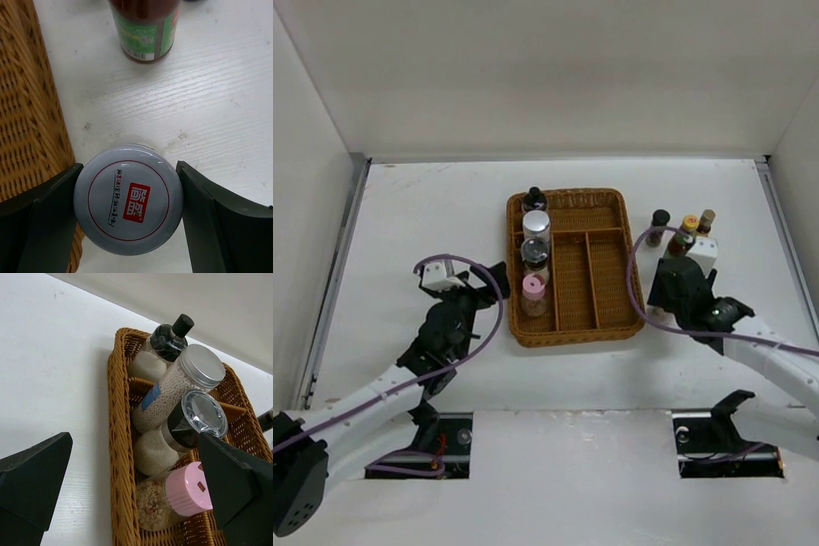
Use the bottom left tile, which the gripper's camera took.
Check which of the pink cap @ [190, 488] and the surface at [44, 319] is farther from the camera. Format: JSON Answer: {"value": "surface at [44, 319]"}
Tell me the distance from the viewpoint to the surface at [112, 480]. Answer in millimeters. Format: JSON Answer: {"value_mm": 287}
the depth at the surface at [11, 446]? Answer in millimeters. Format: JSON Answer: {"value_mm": 263}
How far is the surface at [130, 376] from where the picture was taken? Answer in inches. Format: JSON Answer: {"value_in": 15.2}
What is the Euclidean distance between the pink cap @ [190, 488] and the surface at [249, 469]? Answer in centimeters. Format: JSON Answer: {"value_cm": 13.4}
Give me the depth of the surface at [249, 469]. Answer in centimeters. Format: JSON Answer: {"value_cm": 7.9}
